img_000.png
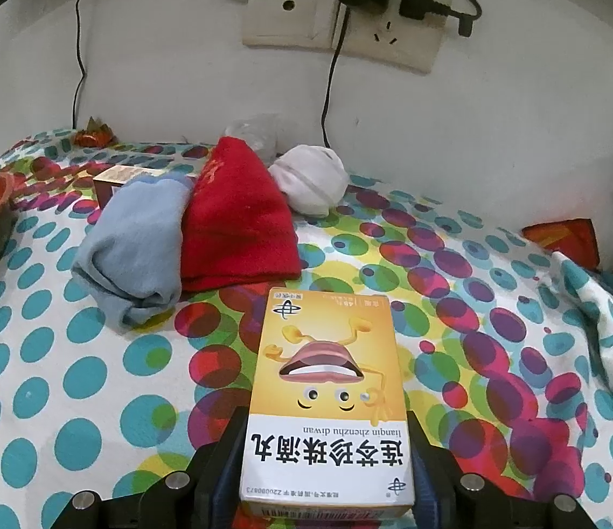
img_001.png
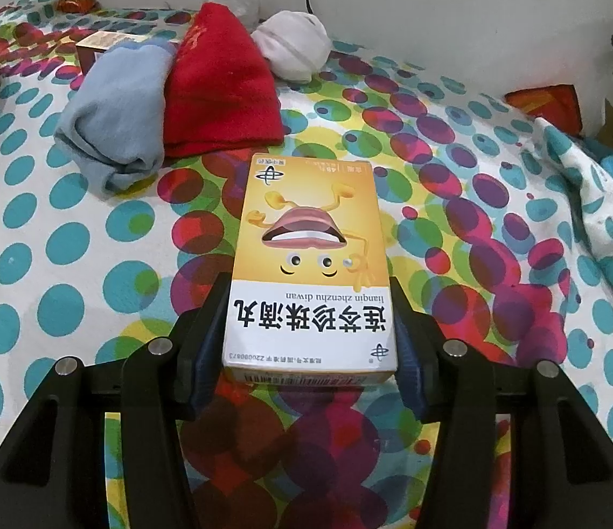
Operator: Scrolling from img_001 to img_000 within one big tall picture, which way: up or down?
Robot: up
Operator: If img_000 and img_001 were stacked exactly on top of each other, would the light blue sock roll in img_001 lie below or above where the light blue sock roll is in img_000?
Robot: above
